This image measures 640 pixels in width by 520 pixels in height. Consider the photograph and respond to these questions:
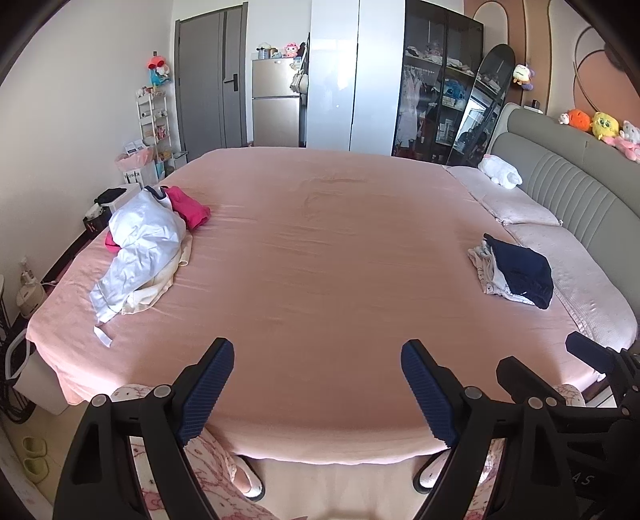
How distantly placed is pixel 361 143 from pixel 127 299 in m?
2.050

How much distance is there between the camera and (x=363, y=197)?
77.9 cm

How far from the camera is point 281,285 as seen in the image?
0.461 metres

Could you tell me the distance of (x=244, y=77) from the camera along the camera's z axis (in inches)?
68.12

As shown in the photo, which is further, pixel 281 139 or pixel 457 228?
pixel 281 139

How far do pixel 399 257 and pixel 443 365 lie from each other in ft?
0.912

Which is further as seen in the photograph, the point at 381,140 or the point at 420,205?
the point at 381,140

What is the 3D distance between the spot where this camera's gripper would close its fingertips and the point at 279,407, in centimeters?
22.0

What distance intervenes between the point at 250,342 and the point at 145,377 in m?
0.187

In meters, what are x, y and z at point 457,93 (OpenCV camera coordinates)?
(1.209, -1.528, 1.433)

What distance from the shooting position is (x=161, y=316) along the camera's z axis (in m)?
0.386

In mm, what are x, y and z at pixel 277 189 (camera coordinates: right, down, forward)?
(-131, -281, 803)

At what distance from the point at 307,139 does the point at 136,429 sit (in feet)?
7.331

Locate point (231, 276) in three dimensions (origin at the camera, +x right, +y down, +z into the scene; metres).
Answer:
(-0.169, 0.008, 0.473)

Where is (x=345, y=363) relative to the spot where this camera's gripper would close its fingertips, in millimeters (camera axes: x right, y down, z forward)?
(43, 99, 215)

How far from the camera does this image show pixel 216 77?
67.57 inches

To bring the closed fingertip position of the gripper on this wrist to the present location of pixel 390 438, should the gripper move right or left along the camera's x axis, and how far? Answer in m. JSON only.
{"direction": "right", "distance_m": 0.096}

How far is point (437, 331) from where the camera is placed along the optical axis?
1.275 feet

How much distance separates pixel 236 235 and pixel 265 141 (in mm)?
1812

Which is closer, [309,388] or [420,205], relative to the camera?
[309,388]

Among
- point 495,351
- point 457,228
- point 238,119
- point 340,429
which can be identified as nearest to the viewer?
point 340,429

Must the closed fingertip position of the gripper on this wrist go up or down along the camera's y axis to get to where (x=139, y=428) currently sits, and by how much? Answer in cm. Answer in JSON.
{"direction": "down", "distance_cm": 2.0}

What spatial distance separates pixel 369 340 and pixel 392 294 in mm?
120

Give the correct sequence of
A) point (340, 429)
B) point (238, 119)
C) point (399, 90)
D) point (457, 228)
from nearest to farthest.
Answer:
point (340, 429) → point (457, 228) → point (399, 90) → point (238, 119)

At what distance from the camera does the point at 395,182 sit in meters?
0.915

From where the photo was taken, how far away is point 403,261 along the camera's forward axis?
532mm

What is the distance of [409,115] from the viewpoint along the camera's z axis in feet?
5.476
